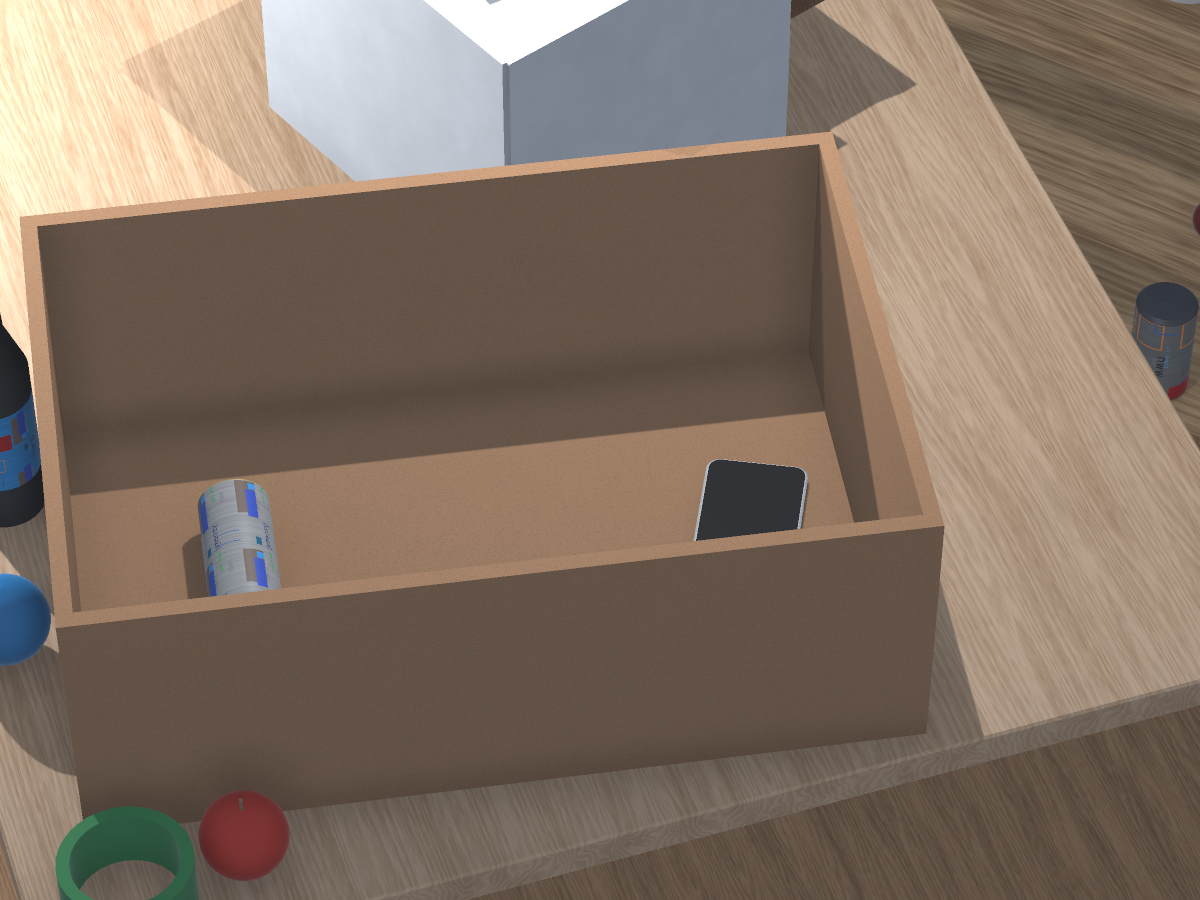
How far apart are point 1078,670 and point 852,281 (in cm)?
32.6

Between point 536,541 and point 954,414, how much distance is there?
34.5 centimetres

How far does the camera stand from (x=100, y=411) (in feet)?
10.558

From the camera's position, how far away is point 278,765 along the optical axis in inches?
115.92

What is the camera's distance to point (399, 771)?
2.969 metres

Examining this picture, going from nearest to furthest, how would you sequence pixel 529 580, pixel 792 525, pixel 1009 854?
pixel 529 580
pixel 792 525
pixel 1009 854

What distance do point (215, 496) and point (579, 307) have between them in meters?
0.319

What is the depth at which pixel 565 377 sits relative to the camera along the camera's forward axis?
326.9 cm

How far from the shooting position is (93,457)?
321.2 cm

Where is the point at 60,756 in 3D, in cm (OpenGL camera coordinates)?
(-38.3, -21.8, -301.5)

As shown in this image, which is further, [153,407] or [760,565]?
[153,407]

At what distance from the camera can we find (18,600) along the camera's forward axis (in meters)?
3.033

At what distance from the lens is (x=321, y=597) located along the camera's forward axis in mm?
2825

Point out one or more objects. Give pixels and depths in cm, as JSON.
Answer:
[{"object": "can", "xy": [237, 538], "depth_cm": 308.3}]

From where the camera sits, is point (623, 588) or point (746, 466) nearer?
point (623, 588)

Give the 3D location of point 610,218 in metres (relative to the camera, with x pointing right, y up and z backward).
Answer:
(0.008, 0.172, -3.154)

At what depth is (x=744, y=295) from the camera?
10.613 feet

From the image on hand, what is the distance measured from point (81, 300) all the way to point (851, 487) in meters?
0.587
